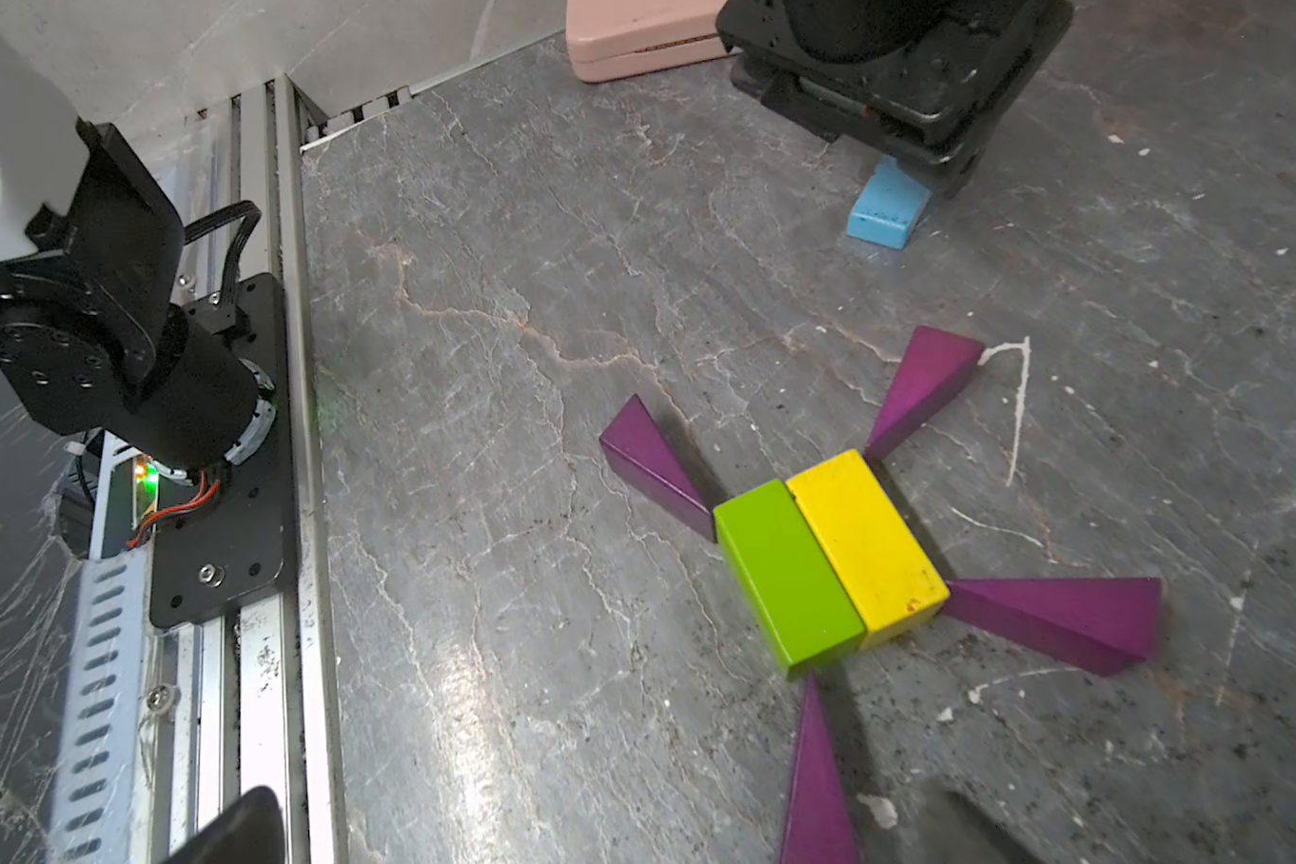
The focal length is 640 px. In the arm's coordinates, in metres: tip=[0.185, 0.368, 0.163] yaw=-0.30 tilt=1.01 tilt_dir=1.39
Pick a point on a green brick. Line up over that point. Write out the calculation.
Green brick: pixel (813, 627)
Where the gripper would land: (692, 840)
Error right in the image ≈ 0.047 m
Error up in the image ≈ 0.058 m
Image right, in the arm's axes = (cos(yaw), sin(yaw)) = (cos(-0.30), sin(-0.30)) = (0.955, -0.296)
Image up, in the arm's axes = (-sin(yaw), cos(yaw)) = (0.296, 0.955)
Move = error right × image right + error up × image up = 0.047 × (0.955, -0.296) + 0.058 × (0.296, 0.955) = (0.062, 0.041) m
Target = tip + move = (0.185, 0.368) + (0.062, 0.041) = (0.247, 0.409) m
Distance to move = √(0.062² + 0.041²) = 0.074 m
Already lined up (within 0.02 m)? 0.074 ≥ 0.02, so no
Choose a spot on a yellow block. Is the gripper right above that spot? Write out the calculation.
Yellow block: pixel (895, 587)
Where the gripper would land: (692, 840)
Error right in the image ≈ 0.076 m
Error up in the image ≈ 0.070 m
Image right, in the arm's axes = (cos(yaw), sin(yaw)) = (cos(-0.30), sin(-0.30)) = (0.955, -0.296)
Image up, in the arm's axes = (-sin(yaw), cos(yaw)) = (0.296, 0.955)
Move = error right × image right + error up × image up = 0.076 × (0.955, -0.296) + 0.070 × (0.296, 0.955) = (0.093, 0.044) m
Target = tip + move = (0.185, 0.368) + (0.093, 0.044) = (0.278, 0.412) m
Distance to move = √(0.093² + 0.044²) = 0.103 m
Lined up (within 0.02 m)? 0.103 ≥ 0.02, so no
